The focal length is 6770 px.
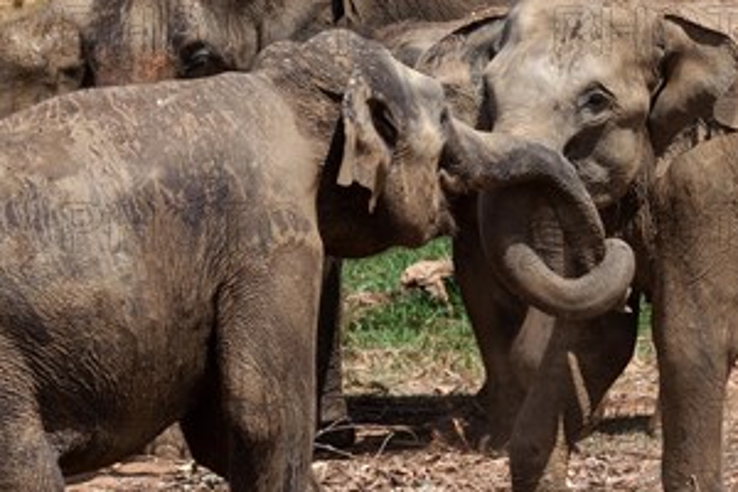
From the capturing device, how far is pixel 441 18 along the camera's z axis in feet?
87.9

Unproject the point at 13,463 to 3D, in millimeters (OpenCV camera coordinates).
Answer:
(-751, 460, 14303)

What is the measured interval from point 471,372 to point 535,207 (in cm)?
1029

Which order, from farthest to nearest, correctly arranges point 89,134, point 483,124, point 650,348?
point 650,348 > point 483,124 > point 89,134

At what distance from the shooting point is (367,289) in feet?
93.6

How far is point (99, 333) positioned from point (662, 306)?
371 centimetres

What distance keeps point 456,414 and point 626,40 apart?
23.8 feet

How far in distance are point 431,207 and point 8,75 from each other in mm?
9783

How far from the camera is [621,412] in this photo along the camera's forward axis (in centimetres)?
2437

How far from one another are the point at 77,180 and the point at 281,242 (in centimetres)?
55

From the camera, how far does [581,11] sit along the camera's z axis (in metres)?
17.7

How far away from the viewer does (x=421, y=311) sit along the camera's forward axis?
28034mm

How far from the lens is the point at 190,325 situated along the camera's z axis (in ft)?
48.5

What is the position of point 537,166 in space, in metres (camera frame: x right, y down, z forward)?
(0.39, -0.19, 15.70)

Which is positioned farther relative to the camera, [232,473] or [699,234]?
[699,234]

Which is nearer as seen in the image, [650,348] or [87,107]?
[87,107]

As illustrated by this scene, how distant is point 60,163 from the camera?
1457cm

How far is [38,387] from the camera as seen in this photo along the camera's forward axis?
1445cm

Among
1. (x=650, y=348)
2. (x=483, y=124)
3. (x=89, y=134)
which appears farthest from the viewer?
(x=650, y=348)

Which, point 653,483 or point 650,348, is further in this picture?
point 650,348

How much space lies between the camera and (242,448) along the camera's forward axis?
14940 millimetres

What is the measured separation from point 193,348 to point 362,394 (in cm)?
1122

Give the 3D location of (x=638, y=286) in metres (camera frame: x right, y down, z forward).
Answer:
(0.73, 0.11, 18.46)
